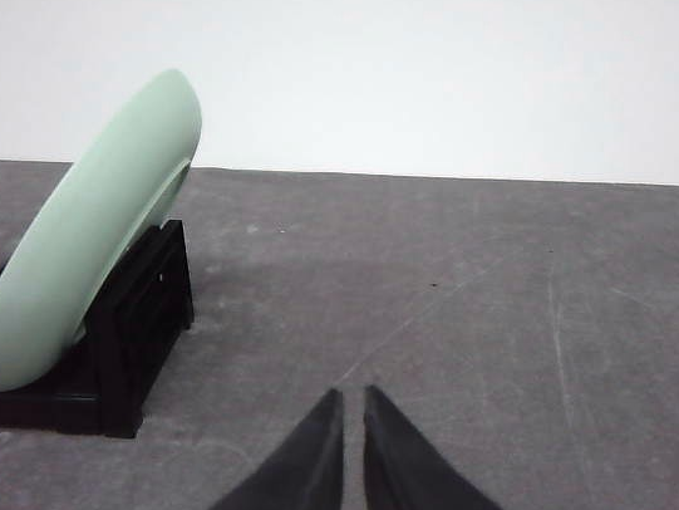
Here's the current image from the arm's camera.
(1) camera to the spot at pixel [526, 397] distance pls
Options: 338 millimeters | 216 millimeters | 529 millimeters
Solution: 338 millimeters
(2) please estimate depth for the spot at pixel [33, 6]
Options: 664 millimeters | 316 millimeters | 72 millimeters | 150 millimeters
Solution: 664 millimeters
(3) From the camera's point of view, is the spot at pixel [245, 176] or the spot at pixel [636, 454] farther away?
Options: the spot at pixel [636, 454] | the spot at pixel [245, 176]
Solution: the spot at pixel [245, 176]
